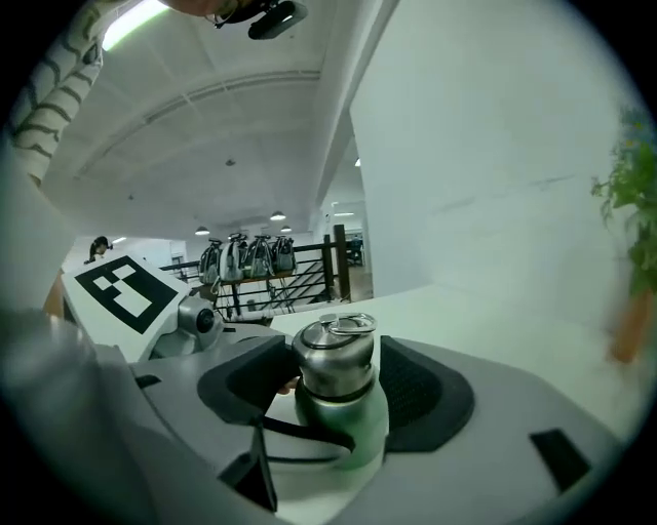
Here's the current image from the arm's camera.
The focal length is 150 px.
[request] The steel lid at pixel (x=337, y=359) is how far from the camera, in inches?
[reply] ~2.9 inches.
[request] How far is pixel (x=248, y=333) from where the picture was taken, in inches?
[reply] ~4.9 inches.
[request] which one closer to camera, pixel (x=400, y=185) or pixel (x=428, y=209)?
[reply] Pixel (x=428, y=209).
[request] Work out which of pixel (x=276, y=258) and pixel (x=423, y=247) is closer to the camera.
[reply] Pixel (x=423, y=247).
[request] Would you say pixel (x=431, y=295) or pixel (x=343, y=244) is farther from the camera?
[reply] Pixel (x=343, y=244).
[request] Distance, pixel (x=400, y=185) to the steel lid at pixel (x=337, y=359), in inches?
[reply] ~31.5 inches.
